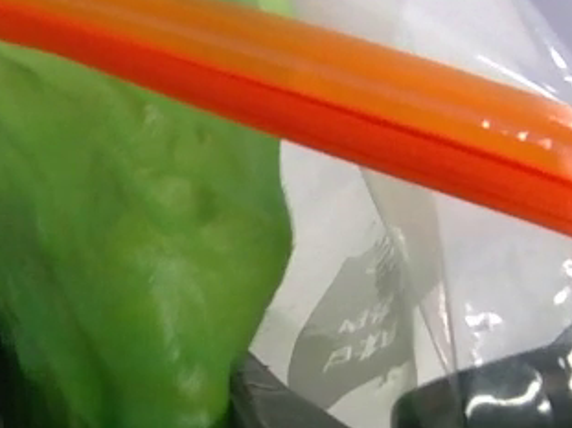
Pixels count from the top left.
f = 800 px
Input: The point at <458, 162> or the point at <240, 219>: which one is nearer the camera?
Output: The point at <458, 162>.
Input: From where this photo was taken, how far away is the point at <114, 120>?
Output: Around 4.6 inches.
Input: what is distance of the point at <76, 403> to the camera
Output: Around 4.5 inches.
